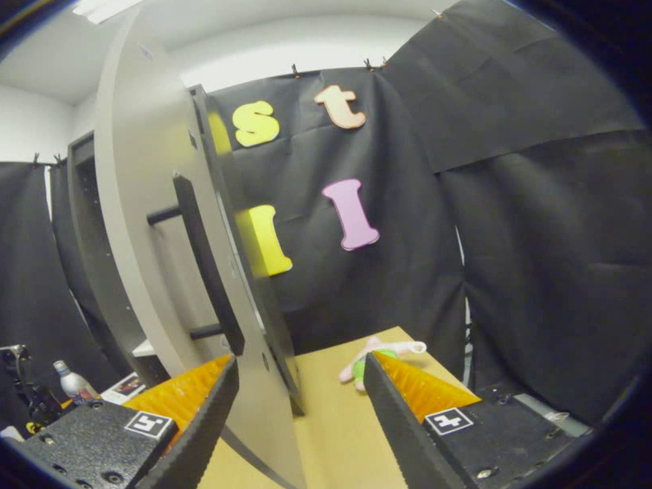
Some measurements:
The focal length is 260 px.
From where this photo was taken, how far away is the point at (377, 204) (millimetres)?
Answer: About 1015 millimetres
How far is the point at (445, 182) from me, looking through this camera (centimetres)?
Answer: About 99.8 centimetres
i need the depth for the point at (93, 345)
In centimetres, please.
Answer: About 75.0 centimetres
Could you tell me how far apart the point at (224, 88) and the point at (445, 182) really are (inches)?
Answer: About 43.0 inches
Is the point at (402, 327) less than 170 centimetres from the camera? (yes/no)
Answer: Yes
